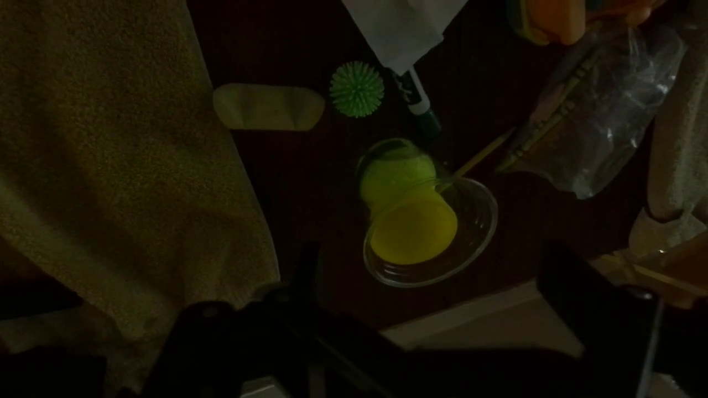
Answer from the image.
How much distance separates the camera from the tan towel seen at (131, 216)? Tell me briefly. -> Roughly 12.1 inches from the viewpoint.
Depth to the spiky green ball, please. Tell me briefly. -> The camera is 11.1 inches from the spiky green ball.
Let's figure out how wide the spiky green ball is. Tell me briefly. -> 1.5 inches
